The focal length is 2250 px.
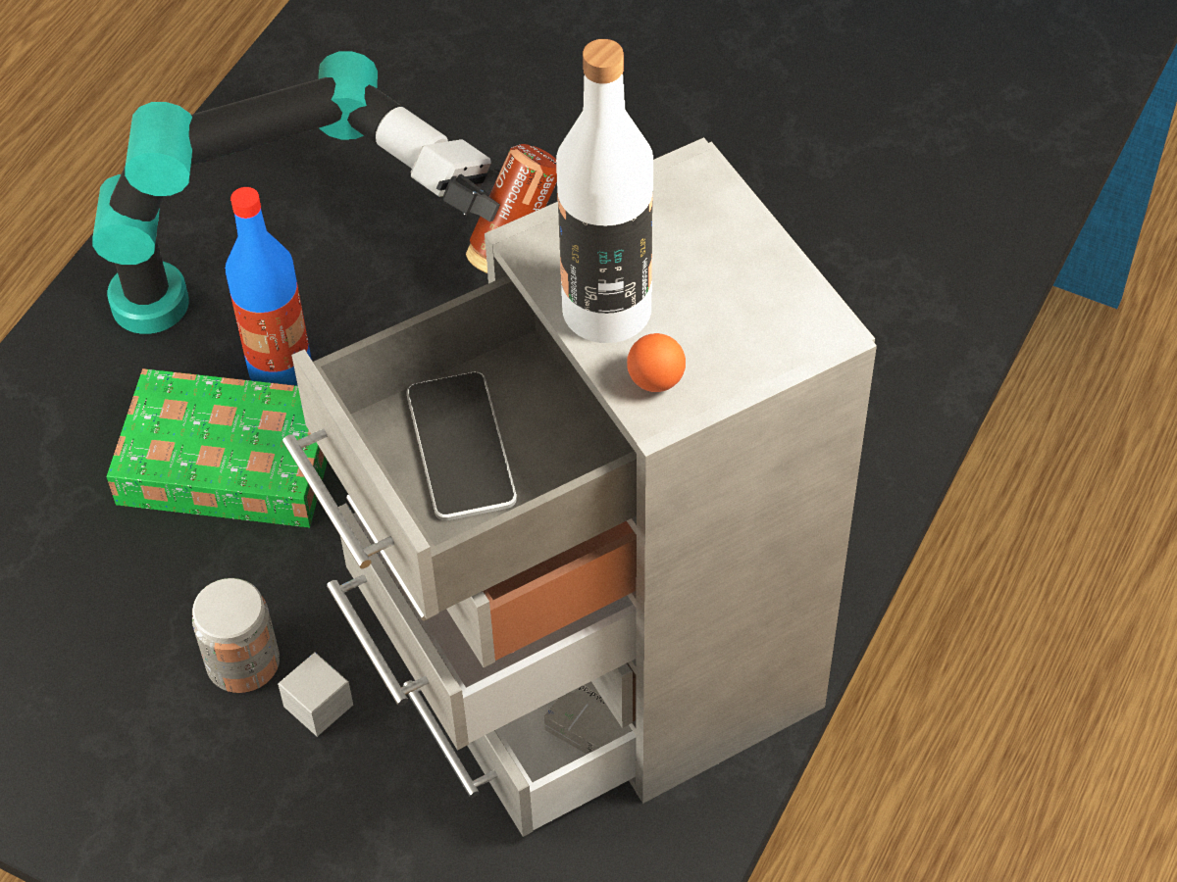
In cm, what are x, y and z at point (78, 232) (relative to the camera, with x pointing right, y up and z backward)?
(-83.2, 34.0, -366.6)

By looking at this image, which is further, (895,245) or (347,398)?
(895,245)

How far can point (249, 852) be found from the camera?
90.83 inches

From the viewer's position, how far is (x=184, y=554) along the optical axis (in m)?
2.521

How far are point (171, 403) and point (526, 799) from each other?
26.36 inches

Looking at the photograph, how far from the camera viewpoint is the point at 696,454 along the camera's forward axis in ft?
6.118

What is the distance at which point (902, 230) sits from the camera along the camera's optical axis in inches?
109.58

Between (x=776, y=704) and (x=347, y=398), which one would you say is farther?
(x=776, y=704)

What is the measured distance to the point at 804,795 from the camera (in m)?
3.053

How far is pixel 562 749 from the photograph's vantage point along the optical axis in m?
2.351

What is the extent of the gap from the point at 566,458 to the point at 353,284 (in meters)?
0.846

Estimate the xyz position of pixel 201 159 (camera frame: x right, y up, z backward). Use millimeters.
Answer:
(-436, 317, -2528)

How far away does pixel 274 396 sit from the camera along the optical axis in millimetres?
2576

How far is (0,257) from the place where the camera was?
3.638 m

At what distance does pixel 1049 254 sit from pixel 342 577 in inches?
37.67

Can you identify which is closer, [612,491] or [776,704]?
[612,491]

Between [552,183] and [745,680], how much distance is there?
653 mm

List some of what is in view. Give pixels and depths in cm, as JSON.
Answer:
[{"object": "bottle", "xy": [264, 295], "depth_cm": 250.7}, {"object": "phone", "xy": [461, 446], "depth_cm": 197.1}]
